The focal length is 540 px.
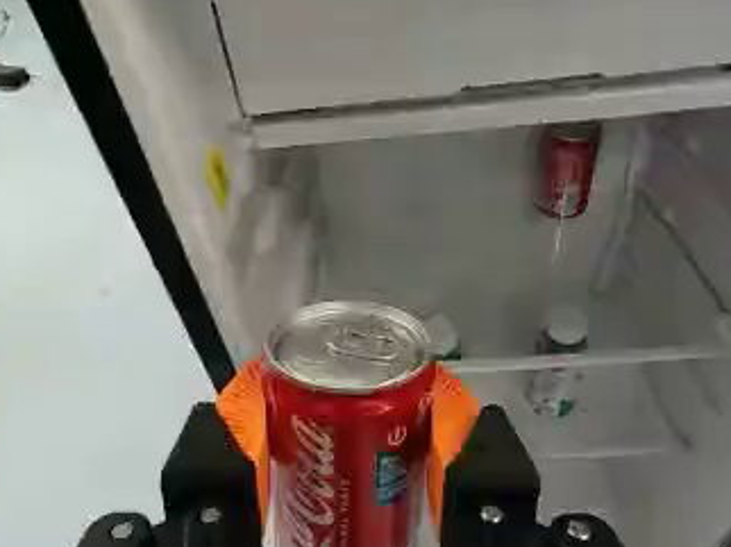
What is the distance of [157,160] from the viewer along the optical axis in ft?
0.824

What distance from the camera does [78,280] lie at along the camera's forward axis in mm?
1238

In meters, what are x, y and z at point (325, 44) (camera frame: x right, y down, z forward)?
(-0.021, -0.121, 0.294)

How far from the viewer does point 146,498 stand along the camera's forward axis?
0.823 meters

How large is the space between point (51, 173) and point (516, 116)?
167.6cm

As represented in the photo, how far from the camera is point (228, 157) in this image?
0.323 metres

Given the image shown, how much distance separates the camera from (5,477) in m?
0.866

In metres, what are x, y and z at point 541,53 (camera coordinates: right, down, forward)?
(0.095, -0.119, 0.303)

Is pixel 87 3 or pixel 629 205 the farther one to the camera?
pixel 629 205

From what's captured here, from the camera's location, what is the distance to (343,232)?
0.710 meters

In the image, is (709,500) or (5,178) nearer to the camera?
(709,500)

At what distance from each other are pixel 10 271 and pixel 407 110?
1297 millimetres

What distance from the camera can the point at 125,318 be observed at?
112.5 centimetres

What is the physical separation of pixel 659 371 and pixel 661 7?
46.2 cm

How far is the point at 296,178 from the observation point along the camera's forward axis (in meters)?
0.508

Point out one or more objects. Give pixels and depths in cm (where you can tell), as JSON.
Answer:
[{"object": "bottle", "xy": [557, 380]}, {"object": "red can", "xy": [350, 464], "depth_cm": 15.0}, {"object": "spare can", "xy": [570, 169], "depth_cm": 58.7}]

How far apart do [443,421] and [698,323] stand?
1.628 ft

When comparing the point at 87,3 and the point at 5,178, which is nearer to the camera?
the point at 87,3
